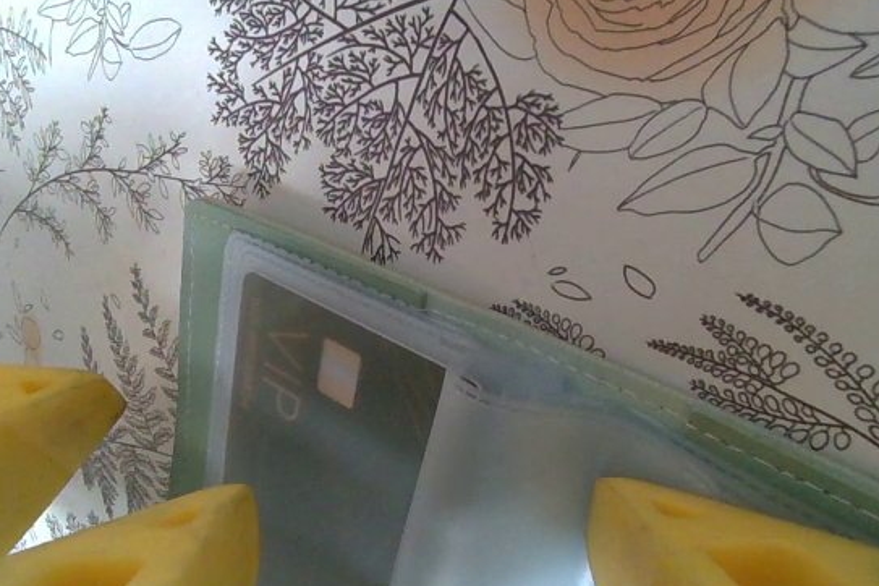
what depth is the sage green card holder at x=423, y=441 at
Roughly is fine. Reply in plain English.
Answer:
The camera is separated from the sage green card holder at x=423, y=441 by 11 cm.
